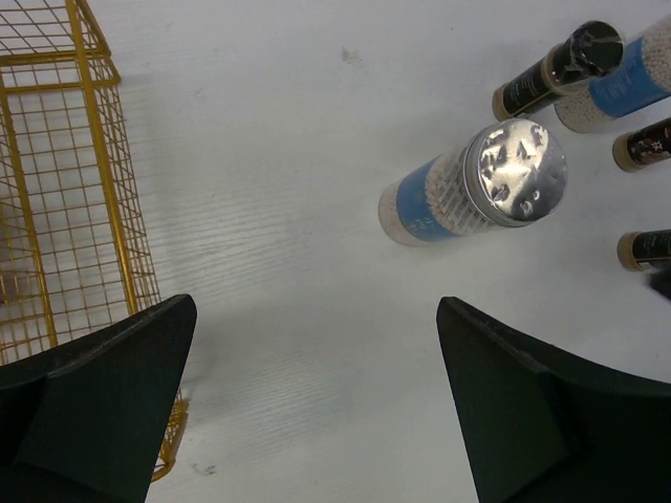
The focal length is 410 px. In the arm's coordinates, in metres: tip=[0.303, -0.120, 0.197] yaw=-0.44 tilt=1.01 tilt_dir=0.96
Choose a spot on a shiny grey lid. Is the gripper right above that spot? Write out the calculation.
Shiny grey lid: pixel (516, 161)
Going straight down, the gripper lands at: (266, 303)
Offset right in the picture ≈ 0.111 m
Offset up in the picture ≈ 0.073 m
Picture right, in the arm's axes = (cos(yaw), sin(yaw)) = (cos(-0.44), sin(-0.44)) = (0.905, -0.426)
Picture up, in the arm's axes = (-sin(yaw), cos(yaw)) = (0.426, 0.905)
Move = offset right × picture right + offset up × picture up = 0.111 × (0.905, -0.426) + 0.073 × (0.426, 0.905) = (0.132, 0.019) m
Goal = tip + move = (0.303, -0.120) + (0.132, 0.019) = (0.435, -0.101) m
Length of the move = √(0.132² + 0.019²) = 0.133 m
Lined up (within 0.02 m)? 0.133 ≥ 0.02, so no
